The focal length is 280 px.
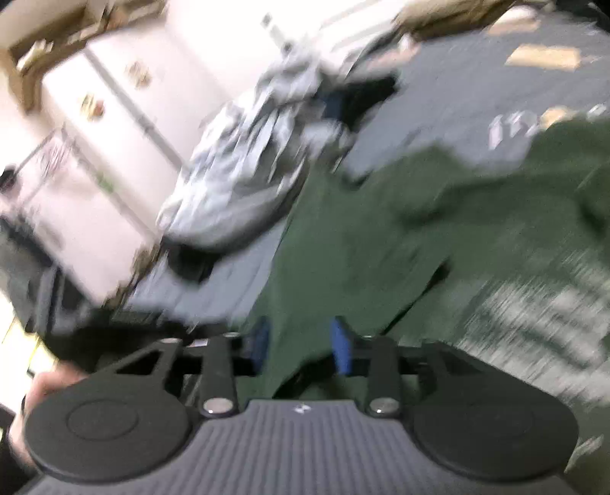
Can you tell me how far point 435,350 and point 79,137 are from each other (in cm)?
214.1

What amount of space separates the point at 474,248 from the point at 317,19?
5.857ft

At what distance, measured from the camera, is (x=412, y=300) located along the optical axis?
0.19m

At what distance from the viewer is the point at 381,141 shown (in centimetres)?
41.0

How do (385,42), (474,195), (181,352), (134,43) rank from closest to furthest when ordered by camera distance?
1. (181,352)
2. (474,195)
3. (385,42)
4. (134,43)

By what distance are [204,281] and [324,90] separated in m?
0.38

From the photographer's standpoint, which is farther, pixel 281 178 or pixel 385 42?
pixel 385 42

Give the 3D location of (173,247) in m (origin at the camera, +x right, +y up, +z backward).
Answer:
(-0.200, 0.011, -0.408)

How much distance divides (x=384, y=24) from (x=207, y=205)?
148.5 centimetres

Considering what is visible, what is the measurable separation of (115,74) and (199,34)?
2.422 feet

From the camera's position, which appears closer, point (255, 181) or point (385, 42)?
point (255, 181)

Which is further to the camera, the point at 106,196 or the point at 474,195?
the point at 106,196

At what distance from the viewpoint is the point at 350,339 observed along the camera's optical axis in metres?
0.10

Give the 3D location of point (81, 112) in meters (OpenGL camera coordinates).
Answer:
(-1.457, 0.940, -1.258)

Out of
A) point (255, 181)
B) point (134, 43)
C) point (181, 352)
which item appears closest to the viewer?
point (181, 352)

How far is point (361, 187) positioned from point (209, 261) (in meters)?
0.26

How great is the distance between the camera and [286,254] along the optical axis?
29.5 cm

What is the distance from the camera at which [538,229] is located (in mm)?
155

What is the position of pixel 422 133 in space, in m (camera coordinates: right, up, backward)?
(0.177, 0.178, -0.363)

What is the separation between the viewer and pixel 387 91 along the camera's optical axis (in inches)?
21.88

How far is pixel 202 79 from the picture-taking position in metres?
1.95

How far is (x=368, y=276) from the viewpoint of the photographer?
22.3 centimetres

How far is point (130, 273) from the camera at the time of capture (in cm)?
193.4
